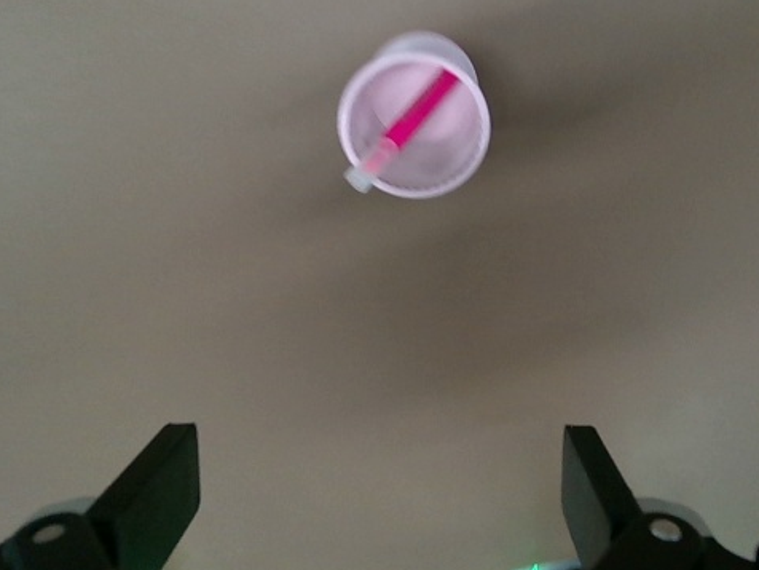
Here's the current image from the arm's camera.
What direction, left or right, puts the gripper in line with the cup seen at (453,152)?

Right, as far as I can tell.

Please say distance from gripper finger tip until the marker seen at (415,117).

Close to 0.27 m.

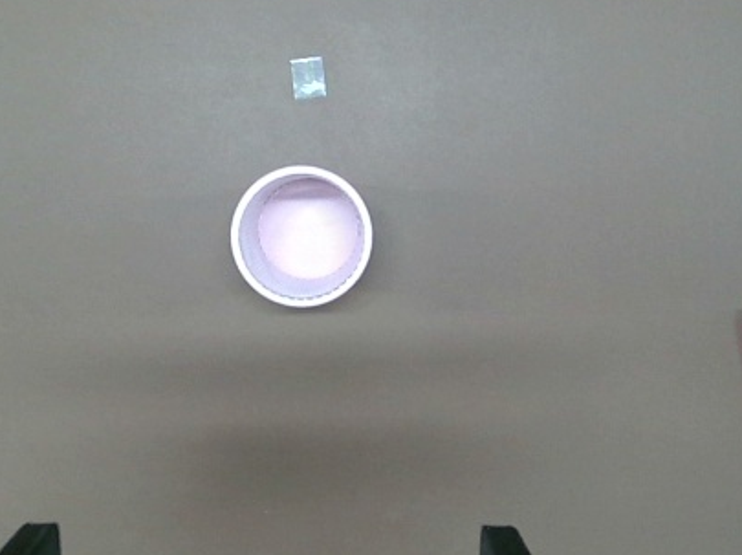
Please say distance from gripper finger tip until the pink cup seen at (299,235).

Close to 0.36 m.

